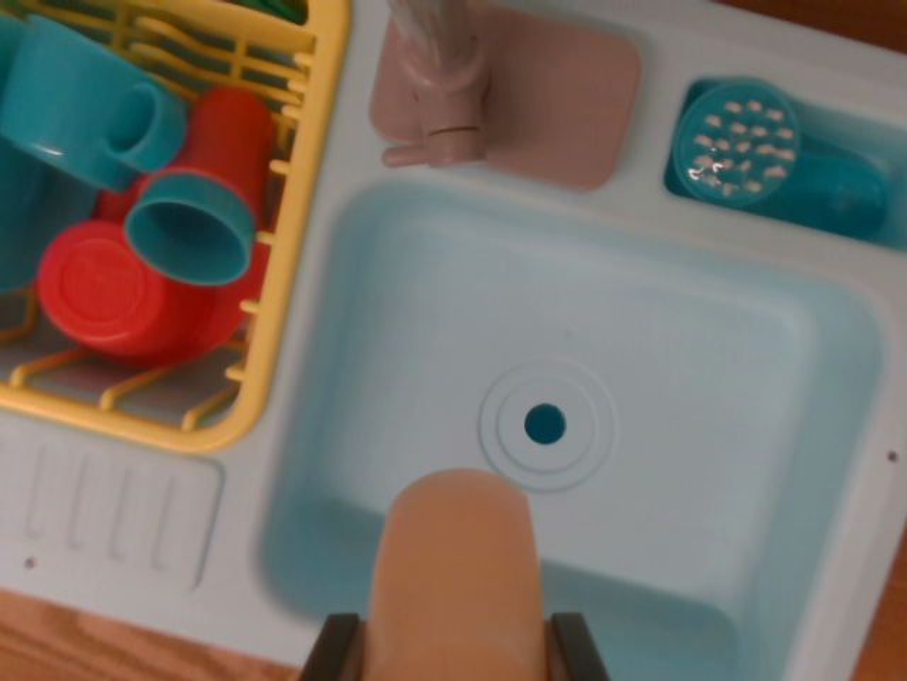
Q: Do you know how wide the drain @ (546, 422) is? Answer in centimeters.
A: 5.9 centimeters
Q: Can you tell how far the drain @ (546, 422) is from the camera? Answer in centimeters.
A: 37.7 centimeters
